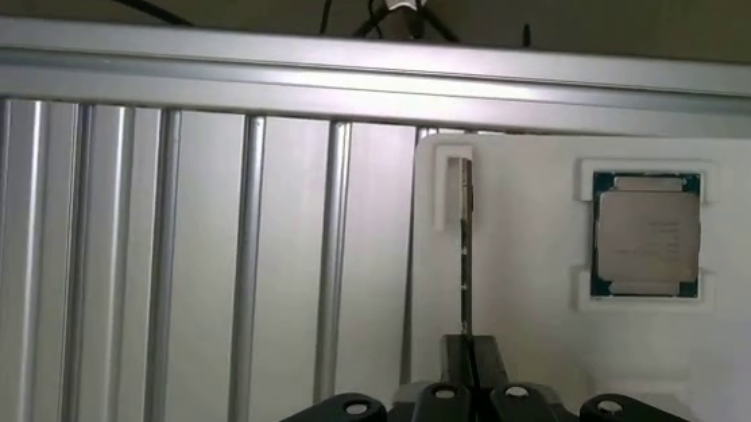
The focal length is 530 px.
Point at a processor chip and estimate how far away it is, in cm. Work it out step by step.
Position in the image: (645, 213)
Edges: (644, 295), (647, 174)
Apparent size = √((647 - 644)² + (295 - 174)²) = 121 px
True size ≈ 5.1 cm
Depth = focal length × true size / apparent size = 530 × 5.1 / 121 = 22.3 cm
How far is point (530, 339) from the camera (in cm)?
23.5
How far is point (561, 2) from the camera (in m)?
1.082
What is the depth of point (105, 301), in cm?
24.6
